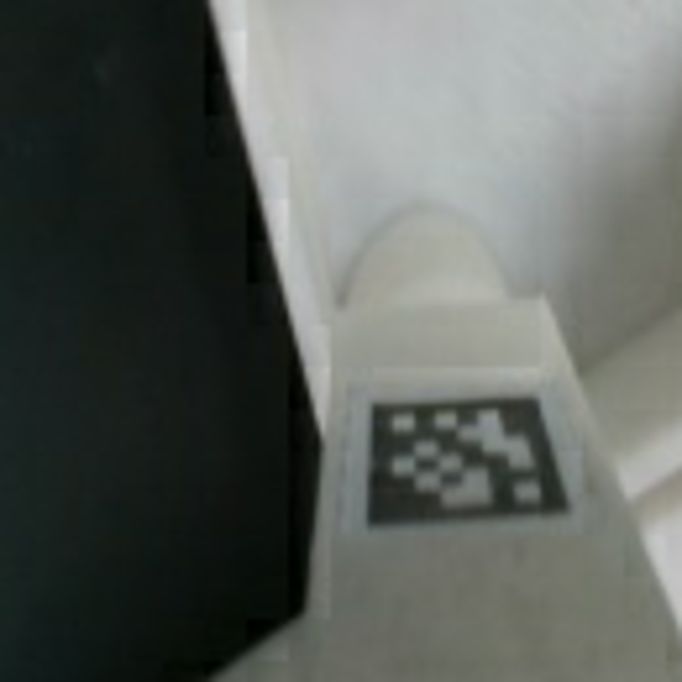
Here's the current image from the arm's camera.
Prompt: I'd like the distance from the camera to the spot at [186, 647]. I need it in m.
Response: 0.166 m

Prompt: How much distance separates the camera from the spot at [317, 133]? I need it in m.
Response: 0.149 m

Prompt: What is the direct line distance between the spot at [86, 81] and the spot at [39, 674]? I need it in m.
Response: 0.066 m

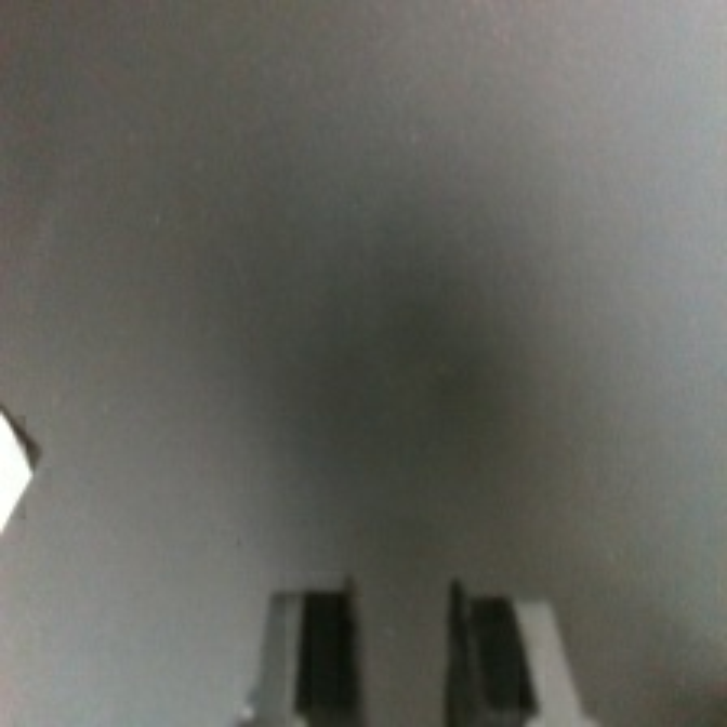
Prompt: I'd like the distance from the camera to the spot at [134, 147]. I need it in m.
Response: 0.088 m

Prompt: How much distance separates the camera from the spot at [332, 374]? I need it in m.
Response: 0.098 m

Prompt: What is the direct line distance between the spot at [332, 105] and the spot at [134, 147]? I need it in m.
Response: 0.034 m

